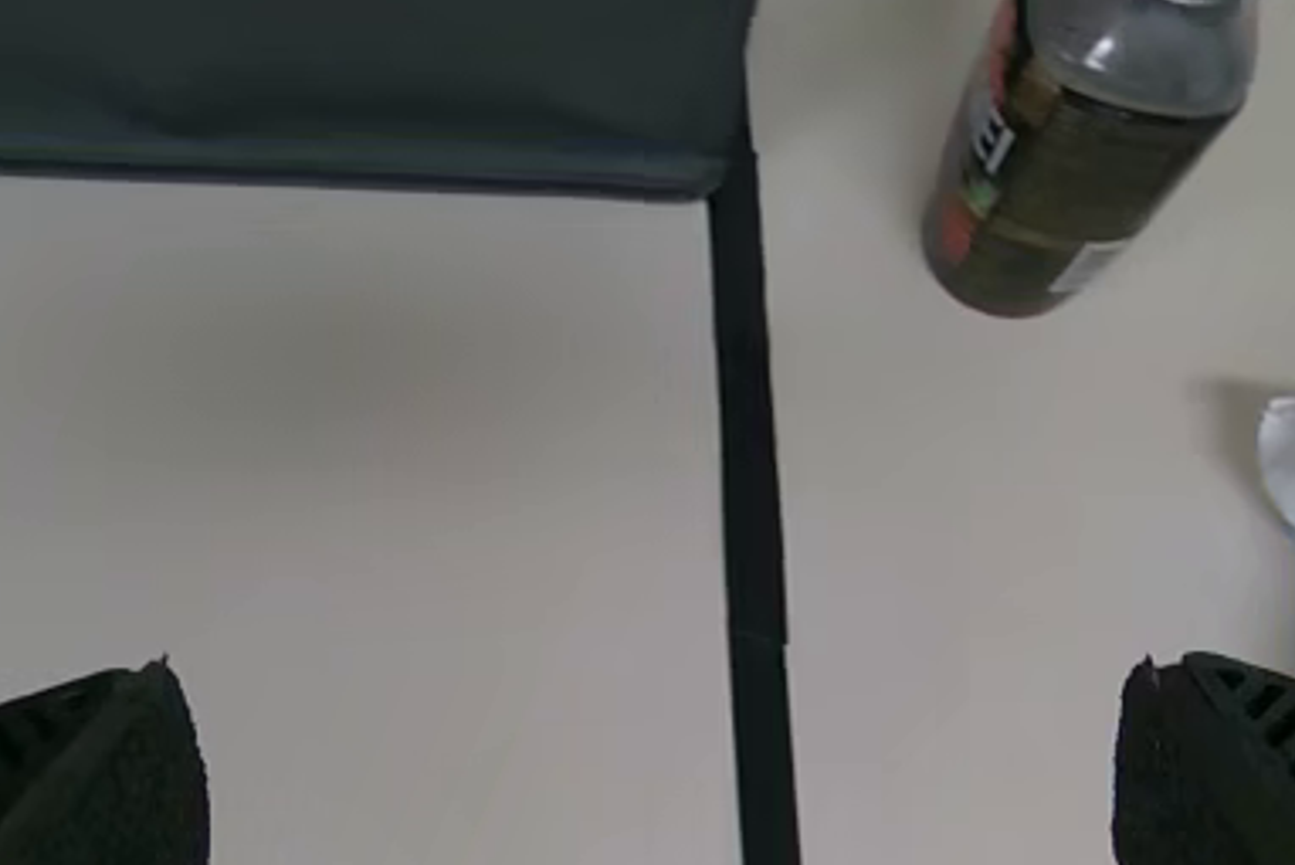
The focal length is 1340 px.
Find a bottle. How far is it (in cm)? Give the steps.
Pixel: (1117, 62)
Edge pixels: (997, 12), (1233, 117)
Apparent size = √((1233 − 997)² + (117 − 12)²) = 258 px
Physical size ≈ 7.1 cm
Distance = focal length × physical size ÷ apparent size = 1340 × 7.1 ÷ 258 = 36.9 cm
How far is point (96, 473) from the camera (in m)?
0.399
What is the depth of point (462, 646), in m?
0.399
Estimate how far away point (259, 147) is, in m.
0.426
